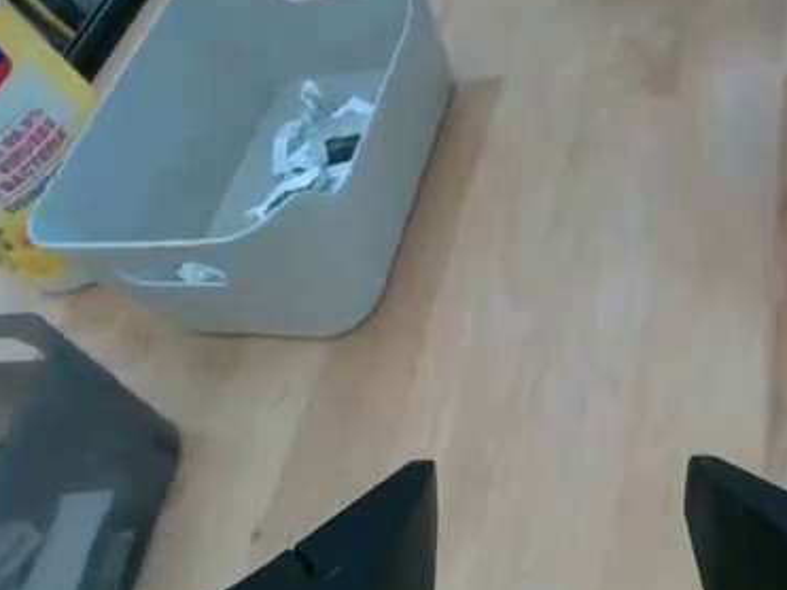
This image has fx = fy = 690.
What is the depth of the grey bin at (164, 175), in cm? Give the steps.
Physical size: about 16.0 cm
Opposite edges: (134, 57), (409, 209)
Size in the image = sqrt((409 - 134)^2 + (209 - 57)^2) = 314 px
Distance from the camera = focal length * physical size / size in the image = 690 * 16.0 / 314 = 35.2 cm
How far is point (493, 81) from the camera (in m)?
0.368
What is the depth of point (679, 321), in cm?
26.2
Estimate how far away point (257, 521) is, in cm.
27.8
